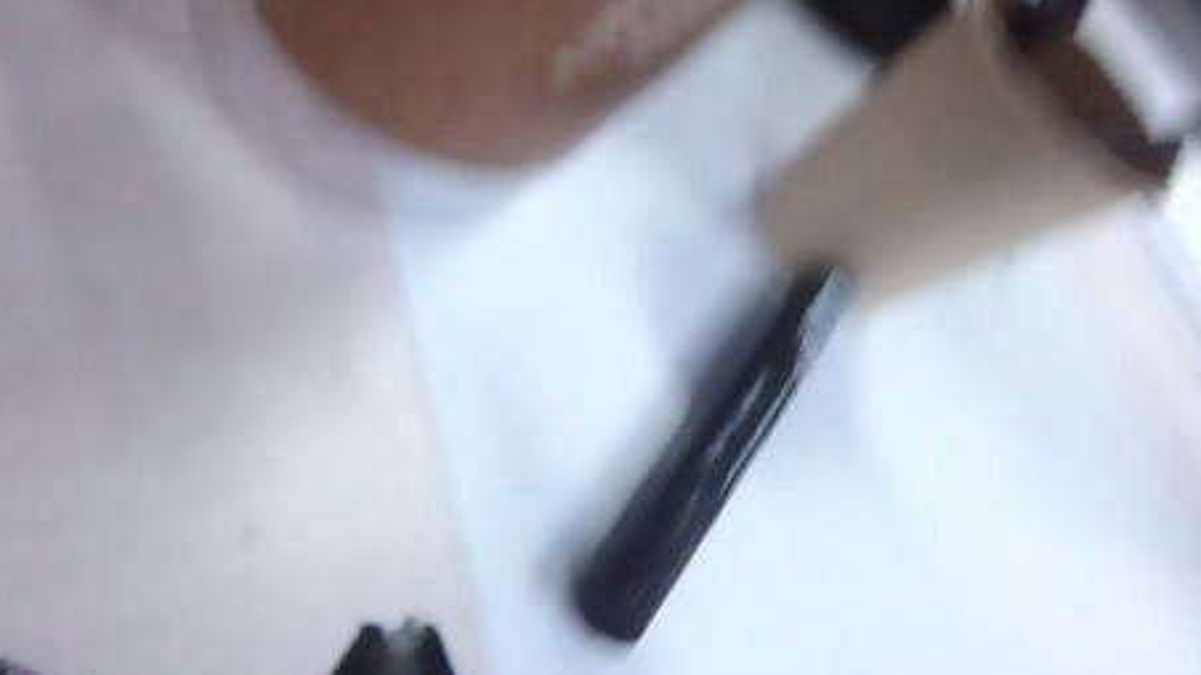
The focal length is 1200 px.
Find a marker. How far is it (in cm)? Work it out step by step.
Location: (700, 453)
Endpoints: (682, 426), (745, 466)
Size in the image = √((745 − 682)² + (466 − 426)²) = 75 px
Actual size ≈ 1.8 cm
Distance = focal length × actual size / size in the image = 1200 × 1.8 / 75 = 28.8 cm
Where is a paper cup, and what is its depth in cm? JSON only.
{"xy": [952, 160], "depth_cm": 30.9}
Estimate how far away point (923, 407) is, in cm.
35.8
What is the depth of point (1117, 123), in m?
0.34
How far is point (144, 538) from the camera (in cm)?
20.3
